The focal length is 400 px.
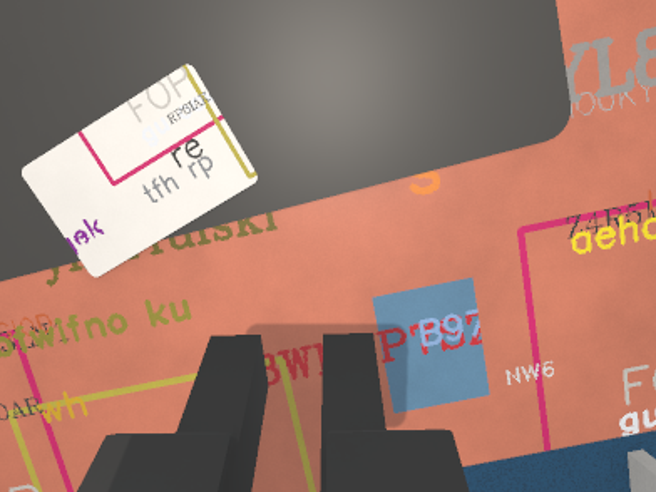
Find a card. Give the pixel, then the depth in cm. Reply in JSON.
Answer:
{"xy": [141, 171], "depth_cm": 17.3}

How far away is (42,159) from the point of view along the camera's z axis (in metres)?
0.173

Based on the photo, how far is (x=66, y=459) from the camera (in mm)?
187

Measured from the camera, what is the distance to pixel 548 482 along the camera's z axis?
47.26 inches

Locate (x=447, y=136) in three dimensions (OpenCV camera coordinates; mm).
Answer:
(51, -46, 173)

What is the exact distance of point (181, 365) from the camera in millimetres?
183

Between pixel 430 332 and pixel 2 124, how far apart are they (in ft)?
0.667

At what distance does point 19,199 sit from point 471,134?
194 mm

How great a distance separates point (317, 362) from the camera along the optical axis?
18.3 cm

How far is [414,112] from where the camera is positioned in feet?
0.564

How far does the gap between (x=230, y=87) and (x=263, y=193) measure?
4.4 centimetres

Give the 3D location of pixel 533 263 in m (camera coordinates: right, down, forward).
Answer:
(0.092, 0.008, 0.179)

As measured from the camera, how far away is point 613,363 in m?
0.183

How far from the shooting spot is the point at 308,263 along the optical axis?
178 mm

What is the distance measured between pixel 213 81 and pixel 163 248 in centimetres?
7.3
